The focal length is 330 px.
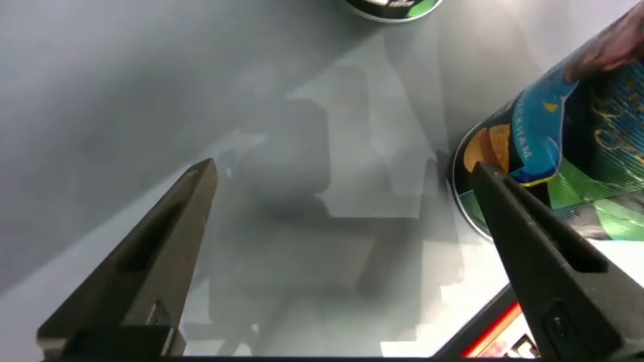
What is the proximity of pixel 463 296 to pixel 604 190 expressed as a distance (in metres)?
0.07

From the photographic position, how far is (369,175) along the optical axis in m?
0.16

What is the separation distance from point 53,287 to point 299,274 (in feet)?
0.36

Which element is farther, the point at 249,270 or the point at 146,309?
the point at 249,270

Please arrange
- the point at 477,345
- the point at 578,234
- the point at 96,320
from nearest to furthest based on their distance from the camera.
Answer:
the point at 96,320, the point at 578,234, the point at 477,345

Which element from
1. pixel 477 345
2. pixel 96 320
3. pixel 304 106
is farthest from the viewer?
pixel 304 106

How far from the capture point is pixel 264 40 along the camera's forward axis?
17.7 cm

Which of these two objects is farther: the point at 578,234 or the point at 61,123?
the point at 61,123

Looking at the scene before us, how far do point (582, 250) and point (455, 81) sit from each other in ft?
0.37

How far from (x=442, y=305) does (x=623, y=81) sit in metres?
0.10

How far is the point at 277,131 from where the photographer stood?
0.16 meters

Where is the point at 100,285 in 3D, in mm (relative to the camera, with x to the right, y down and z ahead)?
(-49, 22, 74)

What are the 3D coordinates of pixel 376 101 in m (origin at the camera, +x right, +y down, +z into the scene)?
(0.029, -0.045, 0.168)

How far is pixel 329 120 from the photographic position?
16.6cm

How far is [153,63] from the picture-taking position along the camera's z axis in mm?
174

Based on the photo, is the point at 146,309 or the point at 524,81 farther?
the point at 524,81

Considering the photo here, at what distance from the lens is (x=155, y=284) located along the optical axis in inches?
3.15

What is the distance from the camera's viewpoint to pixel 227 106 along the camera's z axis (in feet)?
0.55

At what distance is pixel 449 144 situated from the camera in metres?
0.16

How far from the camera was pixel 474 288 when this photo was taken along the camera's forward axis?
14.7cm

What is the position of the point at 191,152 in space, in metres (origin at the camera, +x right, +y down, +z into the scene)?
(-0.063, -0.018, 0.162)

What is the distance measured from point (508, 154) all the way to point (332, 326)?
9.9cm

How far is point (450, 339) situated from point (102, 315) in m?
0.13
